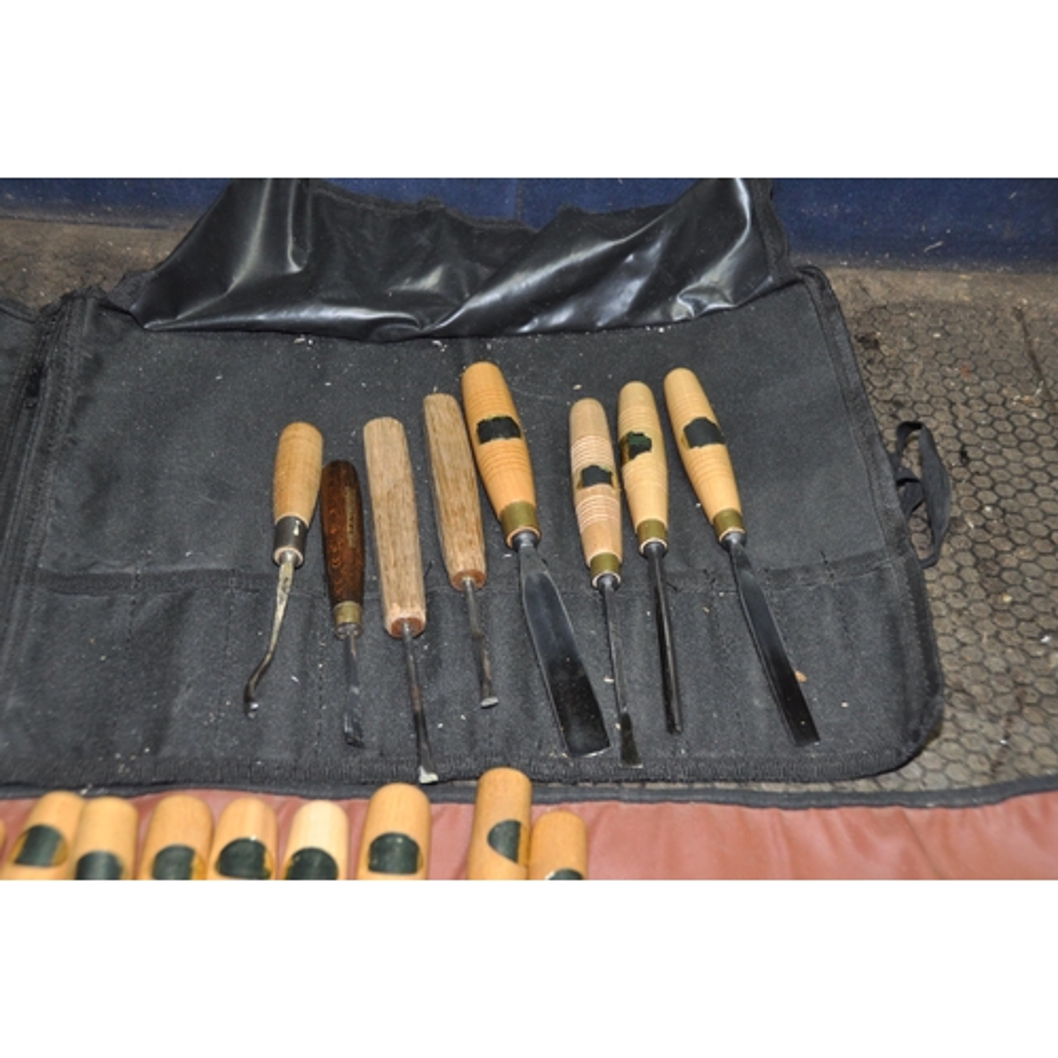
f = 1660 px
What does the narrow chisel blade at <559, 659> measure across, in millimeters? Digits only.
23
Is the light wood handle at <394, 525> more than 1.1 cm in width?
Yes.
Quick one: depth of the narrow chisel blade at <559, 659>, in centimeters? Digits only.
96.6
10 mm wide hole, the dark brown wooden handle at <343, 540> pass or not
No.
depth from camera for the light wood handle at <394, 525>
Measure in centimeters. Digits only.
101.0
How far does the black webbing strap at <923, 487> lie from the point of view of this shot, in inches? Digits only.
42.3
